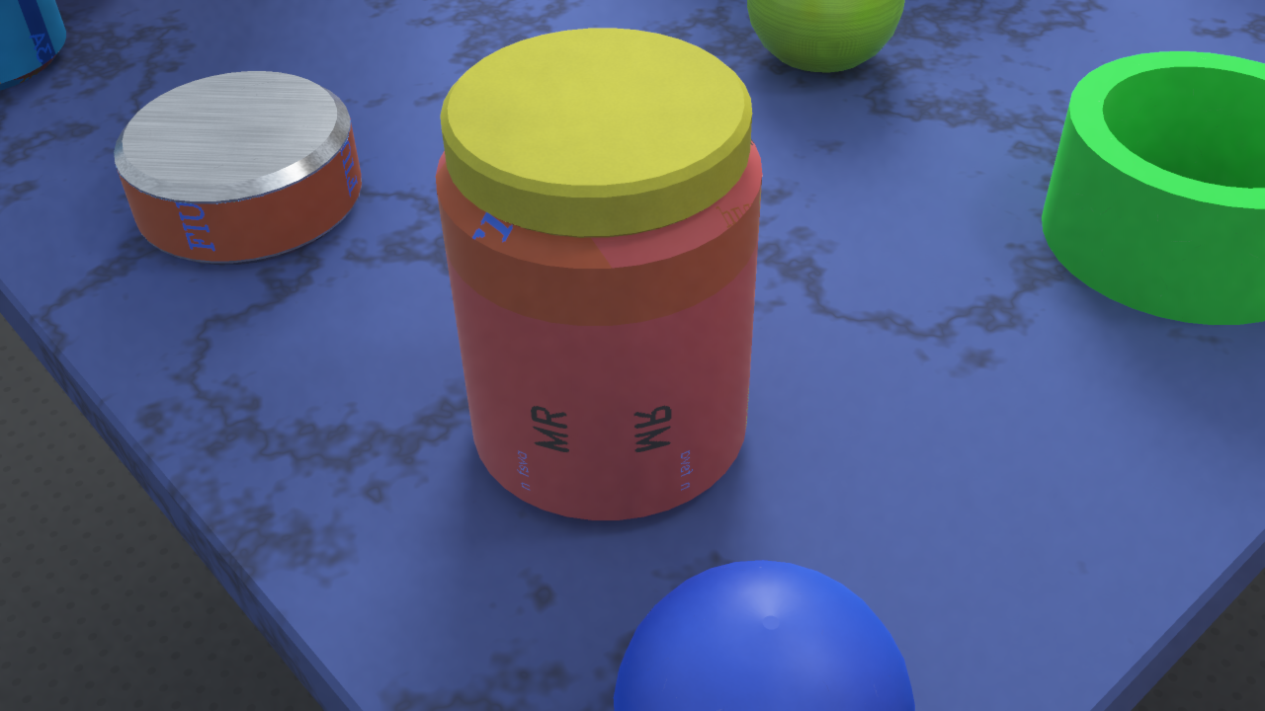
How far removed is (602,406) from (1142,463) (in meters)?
0.170

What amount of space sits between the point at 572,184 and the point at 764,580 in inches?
3.87

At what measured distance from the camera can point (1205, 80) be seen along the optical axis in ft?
1.505

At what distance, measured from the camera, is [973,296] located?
1.438ft

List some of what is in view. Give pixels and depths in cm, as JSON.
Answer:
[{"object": "jar", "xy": [603, 267], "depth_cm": 29.8}]

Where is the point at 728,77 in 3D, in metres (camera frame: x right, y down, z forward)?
(0.025, -0.071, 0.322)

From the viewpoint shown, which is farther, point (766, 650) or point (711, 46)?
point (711, 46)

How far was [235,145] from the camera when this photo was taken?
0.453 meters

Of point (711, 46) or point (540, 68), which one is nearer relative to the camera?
point (540, 68)

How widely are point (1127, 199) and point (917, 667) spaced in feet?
0.585

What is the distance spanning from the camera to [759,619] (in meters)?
0.261

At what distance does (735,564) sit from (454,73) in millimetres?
338

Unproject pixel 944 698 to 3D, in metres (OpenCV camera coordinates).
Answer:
(0.079, 0.087, 0.322)

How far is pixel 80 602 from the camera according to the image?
117.5 centimetres

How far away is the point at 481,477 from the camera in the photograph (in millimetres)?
381

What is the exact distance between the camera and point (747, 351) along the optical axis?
354mm

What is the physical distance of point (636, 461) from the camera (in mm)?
344

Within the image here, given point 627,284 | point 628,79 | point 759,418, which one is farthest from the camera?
point 759,418
